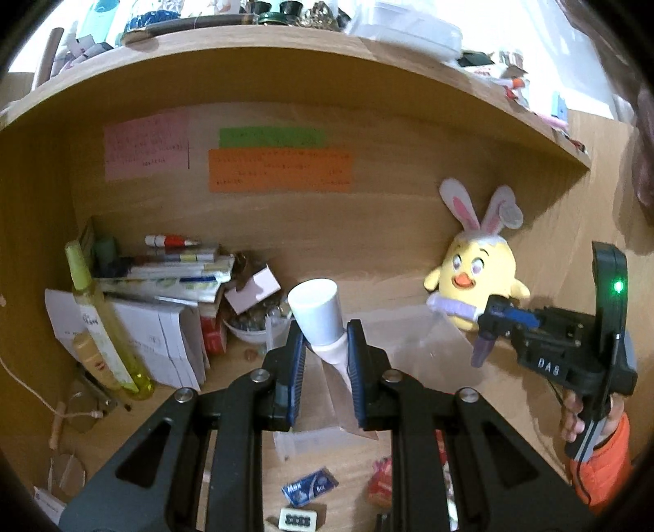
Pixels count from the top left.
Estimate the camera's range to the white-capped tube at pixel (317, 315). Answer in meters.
About 0.101 m.
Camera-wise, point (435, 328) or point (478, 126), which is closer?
Point (478, 126).
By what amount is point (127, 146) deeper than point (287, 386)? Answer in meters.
About 0.171 m.
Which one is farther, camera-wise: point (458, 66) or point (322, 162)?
Point (322, 162).
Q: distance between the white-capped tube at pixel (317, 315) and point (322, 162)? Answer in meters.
About 0.296 m.
